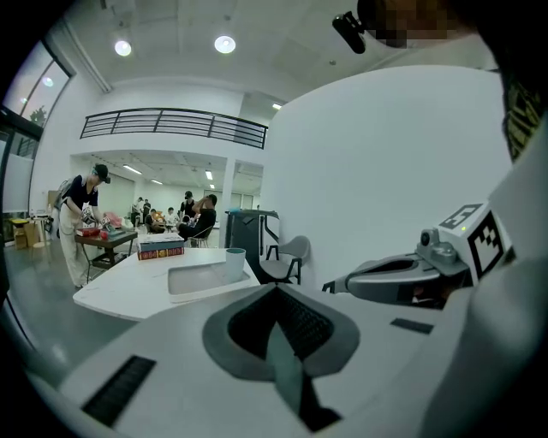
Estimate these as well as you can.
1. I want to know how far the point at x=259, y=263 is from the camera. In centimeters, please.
171.1
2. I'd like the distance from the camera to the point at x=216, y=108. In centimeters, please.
287.0
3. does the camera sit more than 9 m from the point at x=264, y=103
no
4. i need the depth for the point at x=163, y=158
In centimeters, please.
298.1
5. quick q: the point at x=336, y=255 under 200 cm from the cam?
yes
